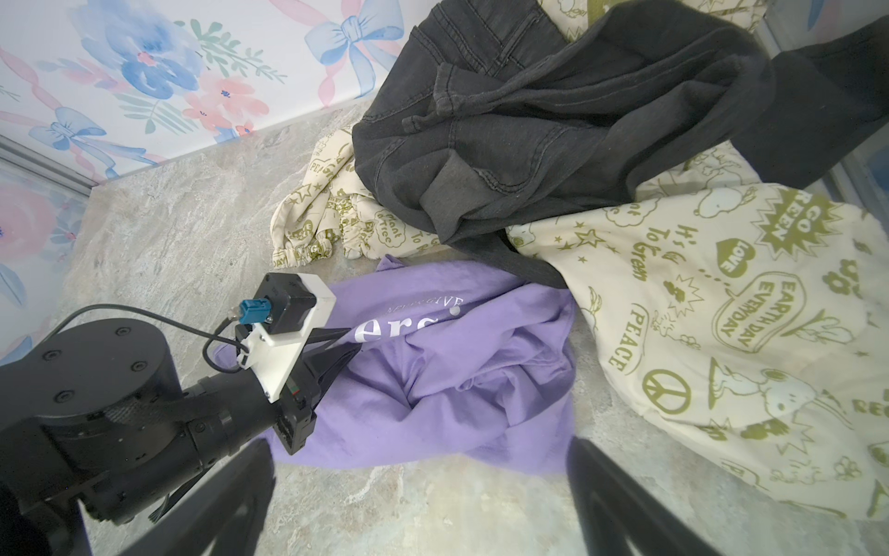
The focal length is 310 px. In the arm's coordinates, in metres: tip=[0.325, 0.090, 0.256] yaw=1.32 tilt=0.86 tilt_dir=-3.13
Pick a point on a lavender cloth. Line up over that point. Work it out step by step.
Lavender cloth: at (458, 379)
Going straight down, the gripper lands at: (488, 418)
Error right in the picture ≈ -0.021 m
Error up in the picture ≈ 0.032 m
Picture right, in the arm's axes = (cos(yaw), sin(yaw)) = (cos(1.32), sin(1.32)) = (0.248, 0.969)
Picture up, in the arm's axes = (-sin(yaw), cos(yaw)) = (-0.969, 0.248)
Move = error right * picture right + error up * picture up = -0.021 * (0.248, 0.969) + 0.032 * (-0.969, 0.248) = (-0.036, -0.012) m
Goal = tip + move = (0.325, 0.090) + (-0.036, -0.012) = (0.289, 0.078) m
Distance to move = sqrt((-0.036)^2 + (-0.012)^2) = 0.038 m
Lined up to begin with (within 0.02 m)? 0.038 >= 0.02, so no
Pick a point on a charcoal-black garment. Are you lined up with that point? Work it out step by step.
Charcoal-black garment: at (514, 126)
Going straight down, the gripper lands at: (488, 418)
Error right in the picture ≈ 0.050 m
Error up in the picture ≈ 0.227 m
Picture right, in the arm's axes = (cos(yaw), sin(yaw)) = (cos(1.32), sin(1.32)) = (0.248, 0.969)
Picture up, in the arm's axes = (-sin(yaw), cos(yaw)) = (-0.969, 0.248)
Move = error right * picture right + error up * picture up = 0.050 * (0.248, 0.969) + 0.227 * (-0.969, 0.248) = (-0.208, 0.105) m
Goal = tip + move = (0.325, 0.090) + (-0.208, 0.105) = (0.117, 0.195) m
Distance to move = sqrt((-0.208)^2 + 0.105^2) = 0.233 m
Lined up (within 0.02 m)? 0.233 >= 0.02, so no
